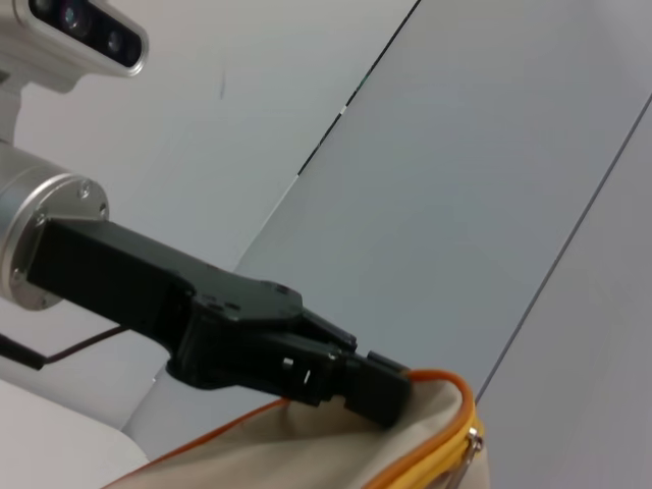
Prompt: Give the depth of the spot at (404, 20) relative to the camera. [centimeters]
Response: ~96 cm

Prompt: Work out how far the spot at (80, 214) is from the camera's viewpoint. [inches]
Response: ~10 in

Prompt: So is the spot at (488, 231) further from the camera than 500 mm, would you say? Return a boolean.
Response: true

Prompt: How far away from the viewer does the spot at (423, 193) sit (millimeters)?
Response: ~752 mm

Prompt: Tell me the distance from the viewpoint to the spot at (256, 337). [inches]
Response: ~9 in

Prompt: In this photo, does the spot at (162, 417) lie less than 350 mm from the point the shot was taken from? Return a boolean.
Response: false

